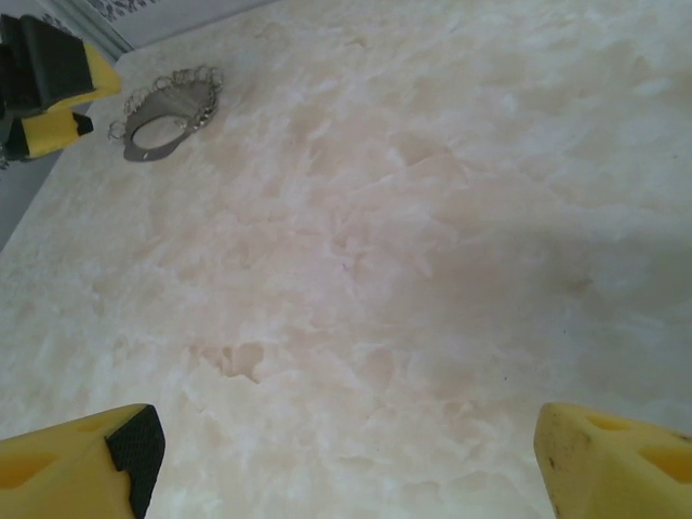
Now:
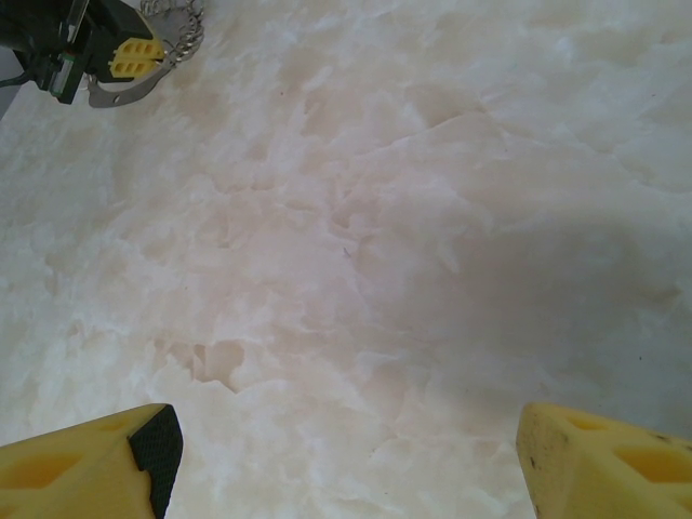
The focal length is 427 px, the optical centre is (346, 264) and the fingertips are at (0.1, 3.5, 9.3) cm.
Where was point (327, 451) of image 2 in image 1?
[332, 422]
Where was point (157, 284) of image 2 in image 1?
[190, 302]
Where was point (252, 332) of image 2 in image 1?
[270, 334]
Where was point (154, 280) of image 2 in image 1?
[187, 298]
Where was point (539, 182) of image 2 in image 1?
[491, 205]
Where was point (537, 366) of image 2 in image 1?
[490, 343]
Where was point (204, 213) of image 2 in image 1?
[229, 242]
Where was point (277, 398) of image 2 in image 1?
[291, 384]
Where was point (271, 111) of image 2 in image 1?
[283, 158]
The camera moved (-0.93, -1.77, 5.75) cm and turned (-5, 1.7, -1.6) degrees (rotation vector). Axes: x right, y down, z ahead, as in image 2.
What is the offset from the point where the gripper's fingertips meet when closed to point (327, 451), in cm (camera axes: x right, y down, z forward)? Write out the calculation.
Same point in image 1: (332, 422)
Lens distortion: small
With the camera's turn undone = (332, 422) rotated by (5, -1.7, 1.6) degrees = (316, 380)
Parallax in y = 380 - 451 = -71 px
Pixels from centre = 380 - 264 = 116 px
Depth = (focal length * move down - pixels from centre * move ahead) / parallax = (427 * (-1.77) - 116 * 5.75) / (-71) = (-755.79 - 667) / (-71) = -1422.79 / (-71) = 20.0 cm
Right of the camera = (x - centre x) * depth / focal length = (327 - 346) * 20.0 / 427 = -0.9 cm
Down from the camera = (y - centre y) * depth / focal length = (451 - 264) * 20.0 / 427 = 8.8 cm
From the fingertips = (right, down, depth) - fingertips = (-0.9, 8.8, 20.0) - (0.1, 3.5, 9.3) = (-1.0, 5.3, 10.7) cm
Would the fingertips close on that exact spot? no
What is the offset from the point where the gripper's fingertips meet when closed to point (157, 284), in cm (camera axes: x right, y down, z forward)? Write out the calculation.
Same point in image 1: (190, 302)
Lens distortion: small
With the camera's turn undone = (190, 302) rotated by (5, -1.7, 1.6) degrees = (176, 260)
Parallax in y = 260 - 284 = -24 px
Pixels from centre = 260 - 264 = -4 px
Depth = (focal length * move down - pixels from centre * move ahead) / parallax = (427 * (-1.77) - (-4) * 5.75) / (-24) = (-755.79 - (-23)) / (-24) = -732.79 / (-24) = 30.5 cm
Right of the camera = (x - centre x) * depth / focal length = (157 - 346) * 30.5 / 427 = -13.5 cm
Down from the camera = (y - centre y) * depth / focal length = (284 - 264) * 30.5 / 427 = 1.4 cm
From the fingertips = (right, down, depth) - fingertips = (-13.5, 1.4, 30.5) - (0.1, 3.5, 9.3) = (-13.6, -2.1, 21.2) cm
Would the fingertips close on that exact spot? no
